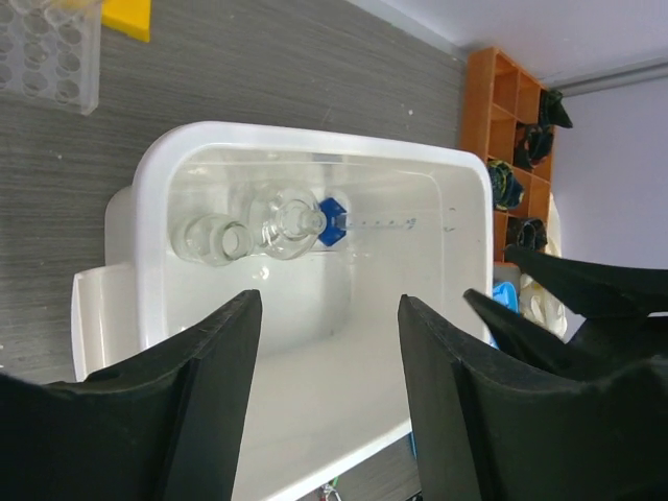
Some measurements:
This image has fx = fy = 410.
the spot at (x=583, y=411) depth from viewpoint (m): 0.044
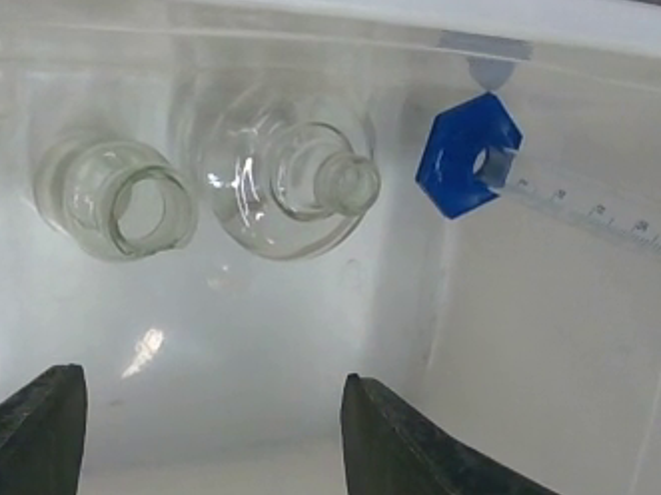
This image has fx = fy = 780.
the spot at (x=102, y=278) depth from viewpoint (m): 0.341
